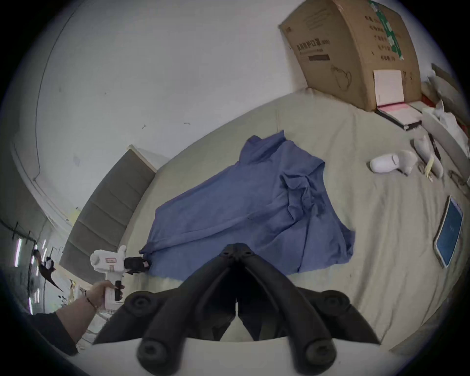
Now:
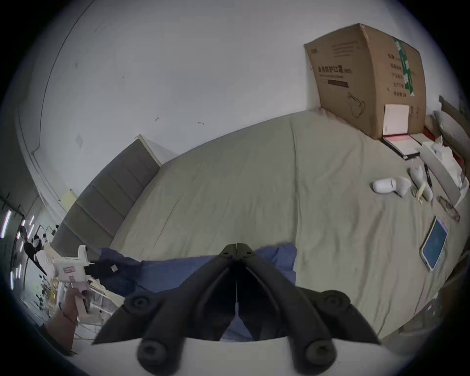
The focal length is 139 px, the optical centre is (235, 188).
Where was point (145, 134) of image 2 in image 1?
[136, 143]
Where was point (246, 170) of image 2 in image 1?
[229, 165]
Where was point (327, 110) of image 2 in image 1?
[314, 89]
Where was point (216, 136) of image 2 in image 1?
[204, 133]
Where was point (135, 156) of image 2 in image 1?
[130, 166]
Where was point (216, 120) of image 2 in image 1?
[201, 117]
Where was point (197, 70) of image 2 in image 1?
[173, 72]
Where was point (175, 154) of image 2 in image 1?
[167, 158]
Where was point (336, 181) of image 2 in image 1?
[325, 164]
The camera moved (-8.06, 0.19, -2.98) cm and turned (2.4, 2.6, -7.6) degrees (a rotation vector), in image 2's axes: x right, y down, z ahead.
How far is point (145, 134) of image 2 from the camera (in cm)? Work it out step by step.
Match in image 1: (136, 143)
Lens distortion: too large to triangulate
Depth ≈ 105.7 cm
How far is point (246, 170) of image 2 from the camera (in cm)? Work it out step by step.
Match in image 1: (229, 165)
Lens distortion: small
Without the rotation = (229, 165) rotated by (-2.4, -2.6, 7.6) degrees = (225, 170)
Disparity in x = 225 - 246 = -21 px
Pixels from centre = 225 - 235 = -10 px
Depth = (focal length · move right - pixels from centre · move ahead) / disparity = (139 · (-8.06) - (-10) · (-2.98)) / (-21) = (-1120.34 - 29.8) / (-21) = -1150.14 / (-21) = 54.8 cm
